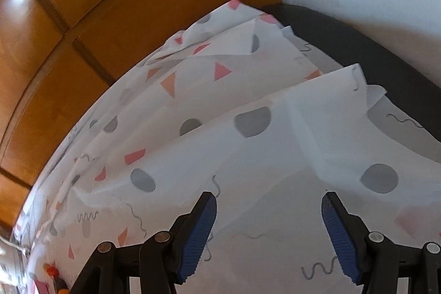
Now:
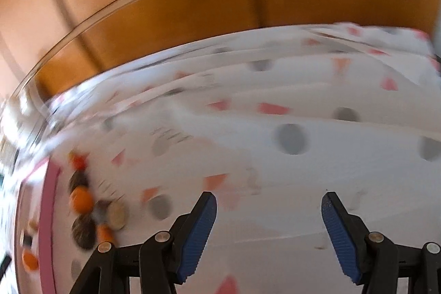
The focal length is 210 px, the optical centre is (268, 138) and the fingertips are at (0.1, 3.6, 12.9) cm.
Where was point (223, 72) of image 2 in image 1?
[92, 148]
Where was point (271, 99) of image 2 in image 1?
[130, 149]
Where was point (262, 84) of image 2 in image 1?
[119, 140]
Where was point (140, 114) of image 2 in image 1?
[65, 210]
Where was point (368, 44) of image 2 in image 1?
[195, 44]
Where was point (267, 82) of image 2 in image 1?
[121, 137]
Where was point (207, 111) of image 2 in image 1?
[95, 185]
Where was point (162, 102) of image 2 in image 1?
[72, 192]
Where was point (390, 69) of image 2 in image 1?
[216, 56]
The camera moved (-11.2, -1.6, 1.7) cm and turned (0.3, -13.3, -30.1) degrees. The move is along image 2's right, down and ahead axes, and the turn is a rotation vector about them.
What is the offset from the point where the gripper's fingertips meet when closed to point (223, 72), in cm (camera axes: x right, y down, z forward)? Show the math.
Same point in image 1: (92, 148)
Lens distortion: too large to triangulate
Estimated depth ≈ 25.9 cm
Right of the camera ≈ -5.9 cm
Down from the camera ≈ -8.5 cm
From the fingertips = (right, down, depth) − fingertips = (-5.9, -8.5, 25.9) − (0.1, 3.6, 12.9) = (-6.0, -12.1, 13.0) cm
If I closed now, would that point be between the fingertips? no
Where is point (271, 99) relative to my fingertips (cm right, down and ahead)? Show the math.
Same point in image 1: (130, 149)
Lens distortion: too large to triangulate
Estimated depth ≈ 25.5 cm
Right of the camera = (x − centre x) × depth / focal length = (271 − 268) × 25.5 / 210 = 0.4 cm
Down from the camera = (y − centre y) × depth / focal length = (99 − 138) × 25.5 / 210 = -4.7 cm
From the fingertips = (right, down, depth) − fingertips = (0.4, -4.7, 25.5) − (0.1, 3.6, 12.9) = (0.3, -8.3, 12.6) cm
If I closed now, would that point be between the fingertips? no
